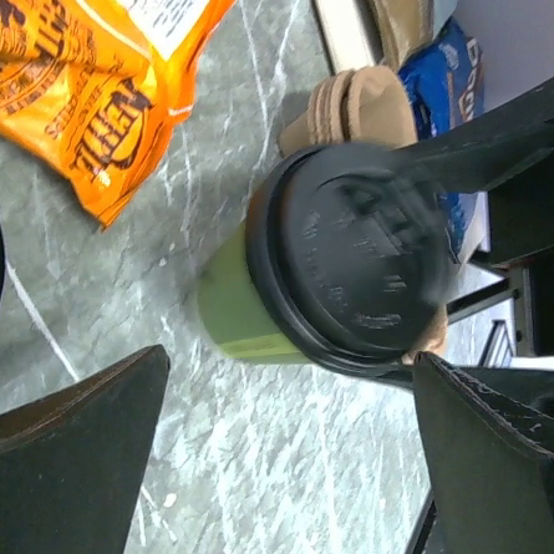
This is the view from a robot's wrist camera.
Q1. Is the black lid at [365, 248] sitting left or right of the fingertips?
A1. Right, judging by the image.

Q2. Are you pointing at the orange chip bag at [89, 87] closely enough that the miss is under 4 cm?
A2. nope

Q3. Work out how far the orange chip bag at [89, 87] is from the camera's viewpoint.
A3. It's 19.7 cm away.

Q4. Along the gripper's pointing direction, would the black lid at [365, 248] lie beyond a 6 cm advance?
A4. nope

